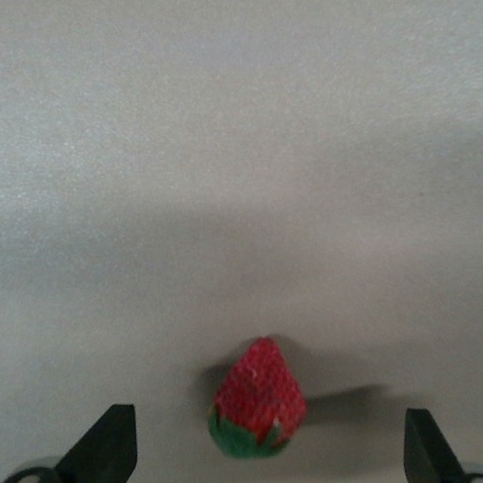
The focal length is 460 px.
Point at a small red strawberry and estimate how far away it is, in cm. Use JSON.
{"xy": [258, 411], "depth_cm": 14.8}
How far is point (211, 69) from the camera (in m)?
0.146
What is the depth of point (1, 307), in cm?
16.4
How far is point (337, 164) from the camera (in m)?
0.151
